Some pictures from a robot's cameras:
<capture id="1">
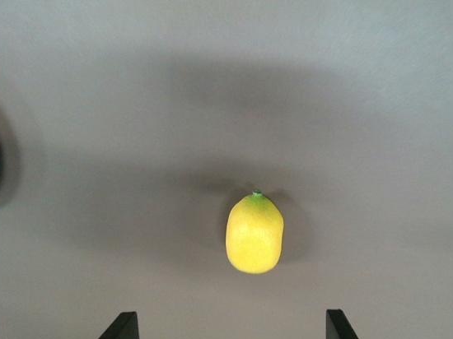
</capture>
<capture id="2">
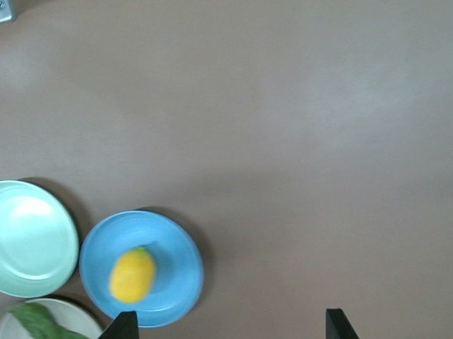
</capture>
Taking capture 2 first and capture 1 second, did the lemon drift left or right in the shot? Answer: right
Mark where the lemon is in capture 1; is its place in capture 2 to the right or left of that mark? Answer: left
